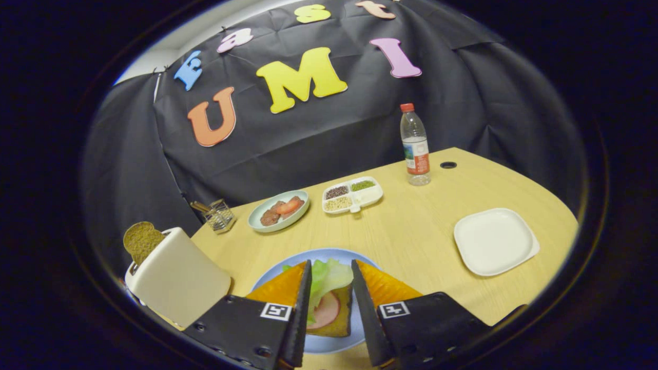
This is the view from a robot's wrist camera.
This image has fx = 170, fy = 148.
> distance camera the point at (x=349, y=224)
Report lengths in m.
0.356 m
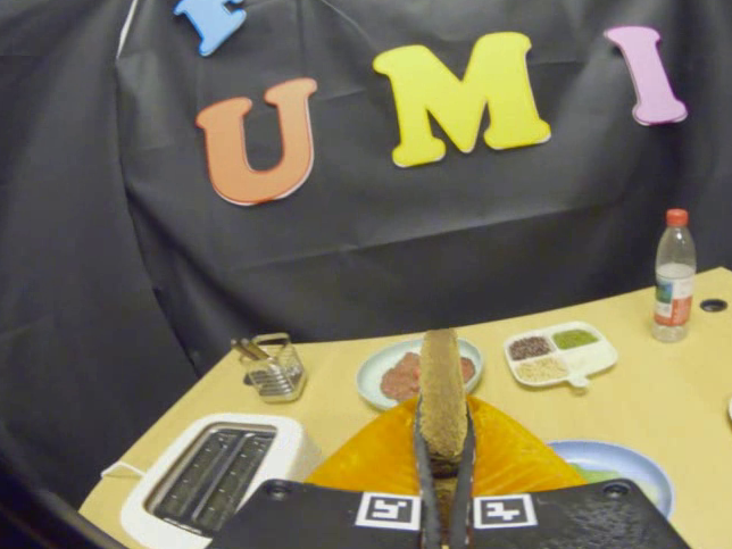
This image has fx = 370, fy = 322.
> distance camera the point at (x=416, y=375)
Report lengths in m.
0.573 m
